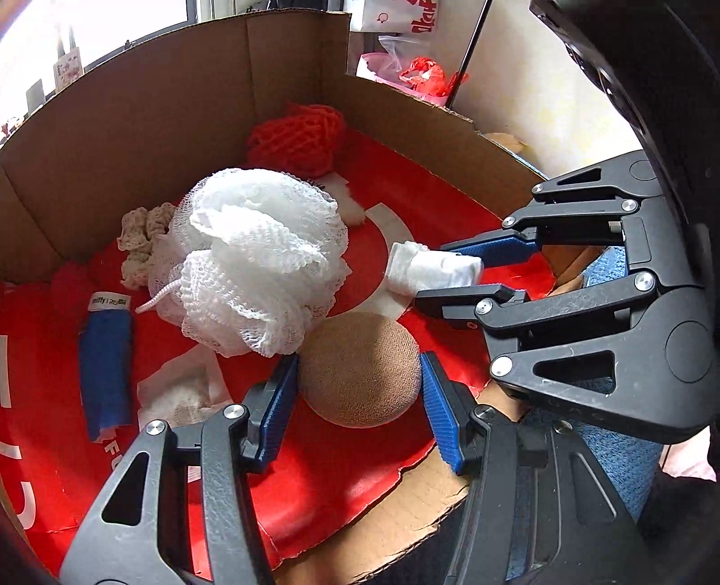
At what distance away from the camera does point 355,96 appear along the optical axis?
184mm

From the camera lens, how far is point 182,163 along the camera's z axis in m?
0.174

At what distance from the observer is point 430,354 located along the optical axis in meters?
0.109

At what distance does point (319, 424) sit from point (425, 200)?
161 mm

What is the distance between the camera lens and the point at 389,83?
0.581m

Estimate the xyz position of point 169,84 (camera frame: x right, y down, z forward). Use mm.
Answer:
(-130, -141, 119)

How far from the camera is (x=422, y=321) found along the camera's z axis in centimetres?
15.0

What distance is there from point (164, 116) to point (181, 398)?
0.186 metres

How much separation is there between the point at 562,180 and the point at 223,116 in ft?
0.767

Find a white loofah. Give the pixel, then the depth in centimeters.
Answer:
(256,256), 8.9 centimeters

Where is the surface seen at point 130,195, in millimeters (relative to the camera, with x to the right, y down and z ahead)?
(-179, -73, 155)

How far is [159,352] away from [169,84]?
179 mm

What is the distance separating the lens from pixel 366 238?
184 mm

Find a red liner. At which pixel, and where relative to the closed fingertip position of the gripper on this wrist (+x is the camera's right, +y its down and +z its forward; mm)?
[341, 472], offset (-7, 47, -28)

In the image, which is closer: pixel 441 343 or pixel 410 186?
pixel 441 343

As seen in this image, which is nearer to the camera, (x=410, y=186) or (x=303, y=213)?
(x=303, y=213)

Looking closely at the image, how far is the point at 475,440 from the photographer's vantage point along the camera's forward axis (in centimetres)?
6.6

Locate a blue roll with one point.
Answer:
(105, 368)

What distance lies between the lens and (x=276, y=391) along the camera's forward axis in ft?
0.281

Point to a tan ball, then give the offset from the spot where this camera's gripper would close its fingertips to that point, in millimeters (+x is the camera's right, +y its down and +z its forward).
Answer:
(360, 368), offset (1, -2, -22)

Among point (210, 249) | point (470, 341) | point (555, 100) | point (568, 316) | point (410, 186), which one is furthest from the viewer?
point (555, 100)
